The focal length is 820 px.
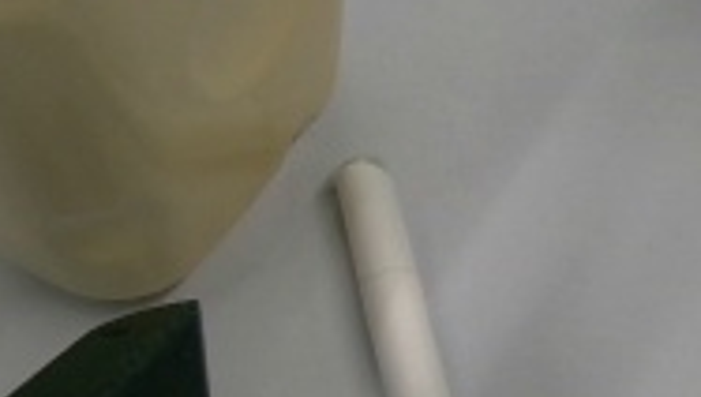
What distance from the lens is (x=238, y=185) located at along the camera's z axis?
16.9 cm

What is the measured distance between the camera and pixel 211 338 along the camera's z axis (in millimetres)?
173

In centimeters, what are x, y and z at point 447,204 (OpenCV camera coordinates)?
(2.3, 0.1, 19.1)

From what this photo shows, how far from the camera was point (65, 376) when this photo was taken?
3.27 inches

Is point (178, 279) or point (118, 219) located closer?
point (118, 219)

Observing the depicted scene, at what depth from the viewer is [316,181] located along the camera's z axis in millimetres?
192

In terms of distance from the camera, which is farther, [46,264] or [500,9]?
[500,9]

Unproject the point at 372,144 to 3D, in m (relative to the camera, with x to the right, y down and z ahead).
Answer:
(0.006, -0.013, 0.198)

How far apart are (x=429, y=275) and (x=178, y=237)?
5.5cm

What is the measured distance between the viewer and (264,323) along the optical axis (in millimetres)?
175

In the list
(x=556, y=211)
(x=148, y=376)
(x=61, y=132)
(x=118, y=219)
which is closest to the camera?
(x=148, y=376)

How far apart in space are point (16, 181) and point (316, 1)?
0.202ft

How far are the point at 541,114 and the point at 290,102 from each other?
0.068m

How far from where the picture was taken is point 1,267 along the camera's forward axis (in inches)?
7.08

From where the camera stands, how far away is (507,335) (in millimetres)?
175

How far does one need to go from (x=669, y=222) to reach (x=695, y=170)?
0.018m

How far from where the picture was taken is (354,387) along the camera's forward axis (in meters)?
0.169

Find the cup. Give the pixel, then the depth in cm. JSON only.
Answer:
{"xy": [50, 24], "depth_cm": 10.3}
